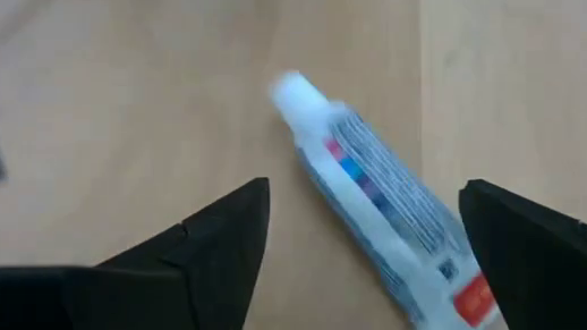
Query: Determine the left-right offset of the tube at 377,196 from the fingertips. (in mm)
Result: Probably 5 mm right.
